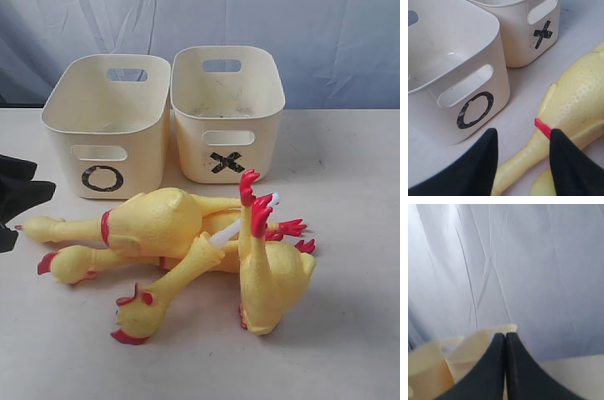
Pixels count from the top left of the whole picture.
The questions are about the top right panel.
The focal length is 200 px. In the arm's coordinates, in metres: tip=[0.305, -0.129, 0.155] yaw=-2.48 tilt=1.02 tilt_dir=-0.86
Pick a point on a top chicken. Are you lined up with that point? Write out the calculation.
Top chicken: pixel (592, 86)
Going straight down, the gripper lands at: (533, 190)
Error right in the picture ≈ 0.067 m
Error up in the picture ≈ 0.085 m
Picture right, in the arm's axes = (cos(yaw), sin(yaw)) = (cos(-2.48), sin(-2.48)) = (-0.789, -0.614)
Picture up, in the arm's axes = (-sin(yaw), cos(yaw)) = (0.614, -0.789)
Move = error right × picture right + error up × picture up = 0.067 × (-0.789, -0.614) + 0.085 × (0.614, -0.789) = (-0.001, -0.108) m
Target = tip + move = (0.305, -0.129) + (-0.001, -0.108) = (0.304, -0.237) m
Length of the move = √((-0.001)² + (-0.108)²) = 0.108 m
Lined up (within 0.02 m)? 0.108 ≥ 0.02, so no
